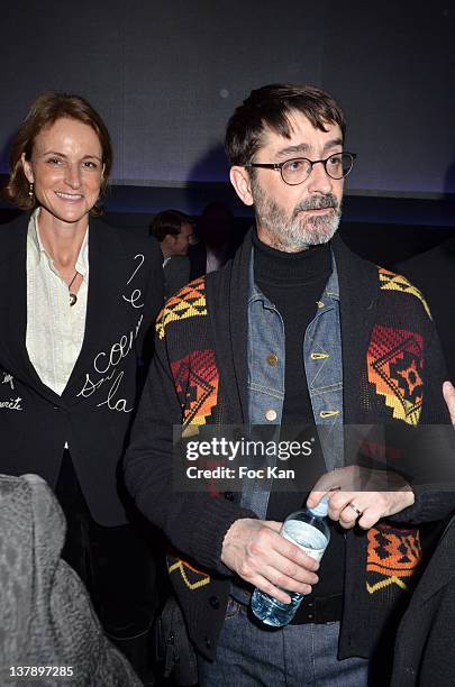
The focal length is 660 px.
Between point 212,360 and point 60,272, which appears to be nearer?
point 212,360

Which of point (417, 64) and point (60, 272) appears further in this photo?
point (417, 64)

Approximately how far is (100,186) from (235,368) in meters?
1.19

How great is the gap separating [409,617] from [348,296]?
2.36 feet

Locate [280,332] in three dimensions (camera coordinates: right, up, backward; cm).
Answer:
(12, 2, -155)

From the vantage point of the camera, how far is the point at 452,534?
107cm

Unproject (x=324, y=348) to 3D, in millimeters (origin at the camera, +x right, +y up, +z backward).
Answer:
(221, -12, -1520)

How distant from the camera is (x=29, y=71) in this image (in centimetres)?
613

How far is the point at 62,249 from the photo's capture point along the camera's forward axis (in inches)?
90.0

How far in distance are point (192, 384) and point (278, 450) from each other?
0.26 m

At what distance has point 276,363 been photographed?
152 centimetres

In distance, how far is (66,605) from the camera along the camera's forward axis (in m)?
0.70

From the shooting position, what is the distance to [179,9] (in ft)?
20.4

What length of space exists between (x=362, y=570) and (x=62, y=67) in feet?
19.5

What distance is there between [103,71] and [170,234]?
2946 mm

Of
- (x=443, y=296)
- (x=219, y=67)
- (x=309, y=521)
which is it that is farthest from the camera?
(x=219, y=67)

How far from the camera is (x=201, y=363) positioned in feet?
5.08

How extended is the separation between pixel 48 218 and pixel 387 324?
1326mm

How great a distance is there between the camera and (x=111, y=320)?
2.19m

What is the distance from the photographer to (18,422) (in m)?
2.12

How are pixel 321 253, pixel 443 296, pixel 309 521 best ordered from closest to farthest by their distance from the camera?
pixel 309 521 < pixel 321 253 < pixel 443 296

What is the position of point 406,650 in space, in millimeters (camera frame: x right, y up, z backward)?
(291, -500, -1079)
